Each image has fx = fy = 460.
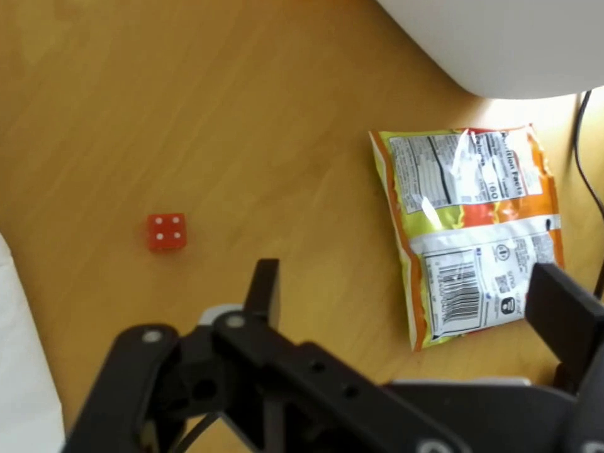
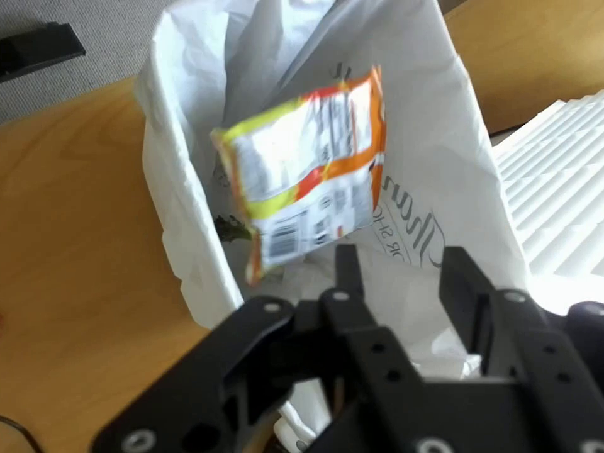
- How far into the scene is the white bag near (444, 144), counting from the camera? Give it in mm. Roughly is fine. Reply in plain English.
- From the viewpoint of this photo, the white bag near (444, 144) is 355 mm away.
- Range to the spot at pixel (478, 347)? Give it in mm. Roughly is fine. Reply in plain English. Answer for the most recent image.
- The depth of the spot at pixel (478, 347) is 134 mm.
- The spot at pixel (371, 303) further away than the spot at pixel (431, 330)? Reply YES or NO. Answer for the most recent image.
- YES
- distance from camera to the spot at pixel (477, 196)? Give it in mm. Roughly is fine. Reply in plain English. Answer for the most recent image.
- Along the camera's viewing axis, the spot at pixel (477, 196) is 343 mm out.
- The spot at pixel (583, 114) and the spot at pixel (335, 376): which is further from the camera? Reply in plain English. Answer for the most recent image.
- Of the two, the spot at pixel (583, 114) and the spot at pixel (335, 376), the farther is the spot at pixel (583, 114).
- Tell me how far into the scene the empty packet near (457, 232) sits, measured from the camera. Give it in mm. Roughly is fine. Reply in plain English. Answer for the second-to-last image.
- The scene depth at the empty packet near (457, 232) is 252 mm.
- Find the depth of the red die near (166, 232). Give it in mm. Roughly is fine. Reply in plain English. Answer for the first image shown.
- The distance from the camera to the red die near (166, 232) is 206 mm.
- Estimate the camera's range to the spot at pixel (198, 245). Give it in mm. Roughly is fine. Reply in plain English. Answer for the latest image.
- Judging by eye, the spot at pixel (198, 245) is 253 mm from the camera.
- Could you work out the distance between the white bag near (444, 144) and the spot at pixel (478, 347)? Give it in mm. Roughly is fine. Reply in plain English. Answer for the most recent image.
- The distance from the white bag near (444, 144) to the spot at pixel (478, 347) is 249 mm.
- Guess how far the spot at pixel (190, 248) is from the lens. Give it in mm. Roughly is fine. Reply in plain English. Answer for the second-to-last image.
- Along the camera's viewing axis, the spot at pixel (190, 248) is 222 mm out.
